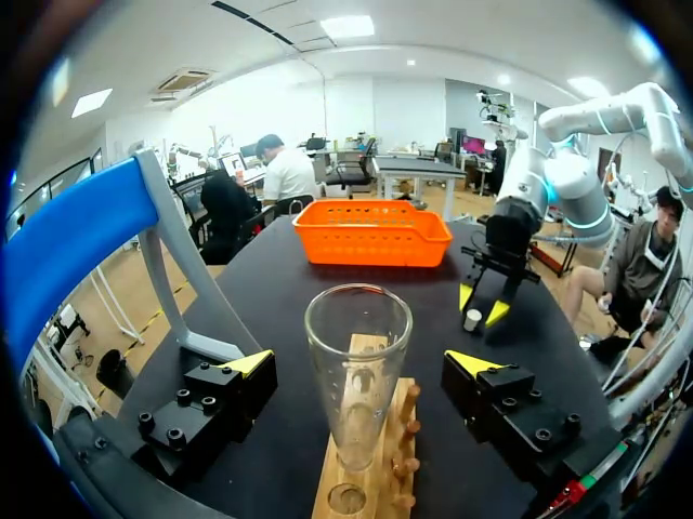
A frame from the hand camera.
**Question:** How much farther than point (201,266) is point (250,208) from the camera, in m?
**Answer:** About 0.88 meters

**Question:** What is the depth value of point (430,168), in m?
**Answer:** About 1.59 meters

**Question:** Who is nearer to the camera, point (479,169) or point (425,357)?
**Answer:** Point (425,357)

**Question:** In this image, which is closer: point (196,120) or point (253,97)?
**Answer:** Point (196,120)

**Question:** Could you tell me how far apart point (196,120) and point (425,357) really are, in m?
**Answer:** About 5.97 meters

